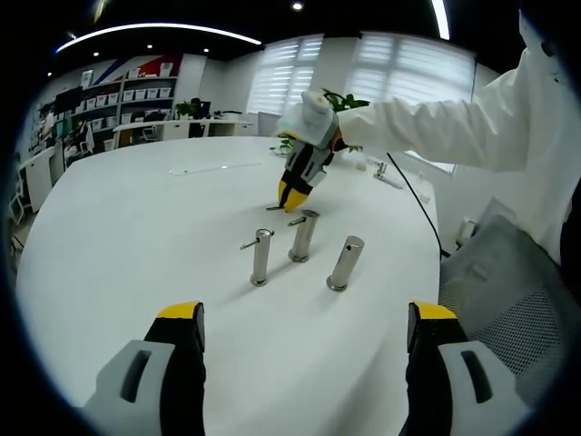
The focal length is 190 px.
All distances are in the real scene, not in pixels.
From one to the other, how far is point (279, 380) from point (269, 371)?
11 mm

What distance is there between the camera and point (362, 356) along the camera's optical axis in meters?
0.140

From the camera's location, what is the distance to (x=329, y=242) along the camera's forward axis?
0.960 feet

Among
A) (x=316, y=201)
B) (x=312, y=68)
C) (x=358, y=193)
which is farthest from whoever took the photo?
(x=312, y=68)

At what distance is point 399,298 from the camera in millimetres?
214

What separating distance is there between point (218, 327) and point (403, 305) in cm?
21.2

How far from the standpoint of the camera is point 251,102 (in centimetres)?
344.4

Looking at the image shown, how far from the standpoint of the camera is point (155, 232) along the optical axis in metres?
0.212

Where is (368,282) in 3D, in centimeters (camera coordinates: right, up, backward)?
(8.4, -7.8, -23.2)

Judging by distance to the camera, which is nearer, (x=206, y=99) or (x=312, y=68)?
(x=312, y=68)

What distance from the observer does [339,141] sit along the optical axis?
0.986 ft

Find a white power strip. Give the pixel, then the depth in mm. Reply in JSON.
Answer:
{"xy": [213, 165], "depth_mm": 498}

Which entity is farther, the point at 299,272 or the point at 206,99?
the point at 206,99

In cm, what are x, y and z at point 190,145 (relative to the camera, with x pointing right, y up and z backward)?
(-48.7, 32.8, -68.2)

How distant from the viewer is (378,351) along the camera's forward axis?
0.476ft

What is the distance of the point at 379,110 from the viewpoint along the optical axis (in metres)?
0.261

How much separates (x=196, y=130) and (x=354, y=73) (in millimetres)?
2778

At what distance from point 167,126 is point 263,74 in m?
2.362
